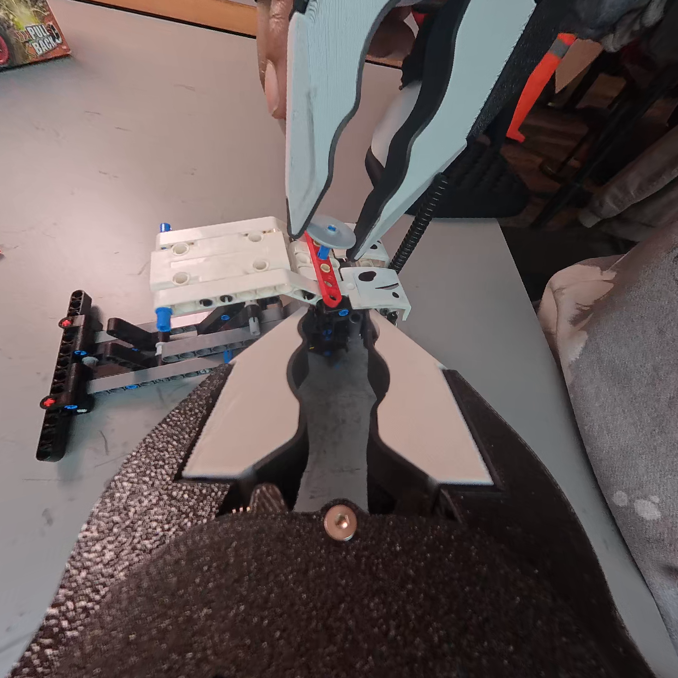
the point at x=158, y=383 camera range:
7in.
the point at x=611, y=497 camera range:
7in.
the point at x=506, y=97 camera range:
4in.
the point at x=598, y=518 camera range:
7in.
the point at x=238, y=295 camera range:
5in.
